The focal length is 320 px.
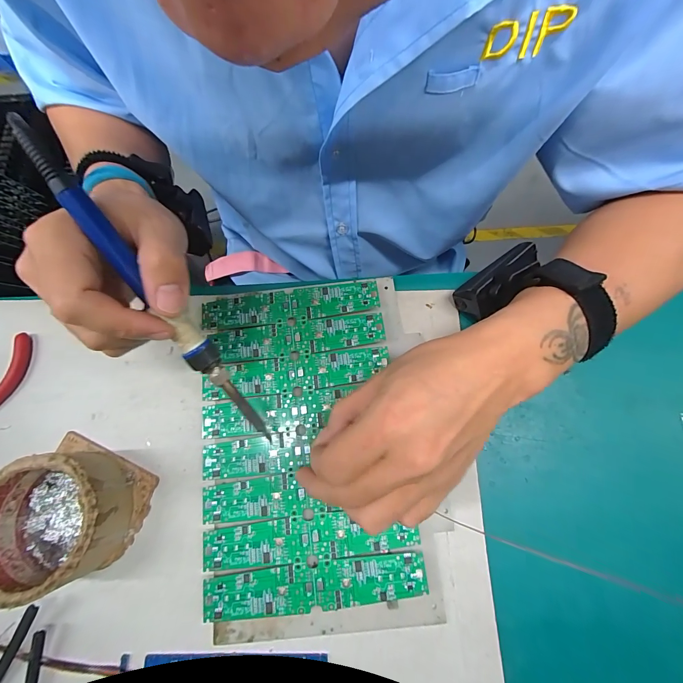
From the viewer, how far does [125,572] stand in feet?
0.760

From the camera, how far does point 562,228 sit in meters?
1.039

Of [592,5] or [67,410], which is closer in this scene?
[592,5]

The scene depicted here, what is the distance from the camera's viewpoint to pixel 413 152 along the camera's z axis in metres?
0.276

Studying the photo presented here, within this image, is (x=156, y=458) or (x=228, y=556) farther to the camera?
(x=156, y=458)

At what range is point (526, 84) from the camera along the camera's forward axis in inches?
8.30

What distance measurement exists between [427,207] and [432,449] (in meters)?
0.250

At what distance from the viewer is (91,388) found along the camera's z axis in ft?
0.882

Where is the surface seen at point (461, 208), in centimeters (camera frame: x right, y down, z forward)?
(11.3, -12.5, 30.5)

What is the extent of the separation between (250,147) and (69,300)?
20.4 cm

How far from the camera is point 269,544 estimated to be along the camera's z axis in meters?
0.225

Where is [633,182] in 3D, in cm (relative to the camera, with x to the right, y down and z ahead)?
(20.5, -11.1, 22.7)

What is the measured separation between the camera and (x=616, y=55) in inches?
6.96

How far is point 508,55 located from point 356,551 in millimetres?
330

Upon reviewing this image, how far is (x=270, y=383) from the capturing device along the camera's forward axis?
256 mm

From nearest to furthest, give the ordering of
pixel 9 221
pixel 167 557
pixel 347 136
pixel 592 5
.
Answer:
pixel 592 5, pixel 167 557, pixel 347 136, pixel 9 221

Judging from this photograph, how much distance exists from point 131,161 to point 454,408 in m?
0.301

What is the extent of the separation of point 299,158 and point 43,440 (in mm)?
312

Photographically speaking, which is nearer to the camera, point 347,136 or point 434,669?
point 434,669

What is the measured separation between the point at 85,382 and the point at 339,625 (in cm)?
26.9

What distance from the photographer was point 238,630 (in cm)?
21.8

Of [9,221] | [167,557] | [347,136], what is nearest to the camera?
[167,557]

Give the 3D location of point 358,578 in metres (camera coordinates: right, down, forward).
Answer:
(0.011, 0.159, 0.217)
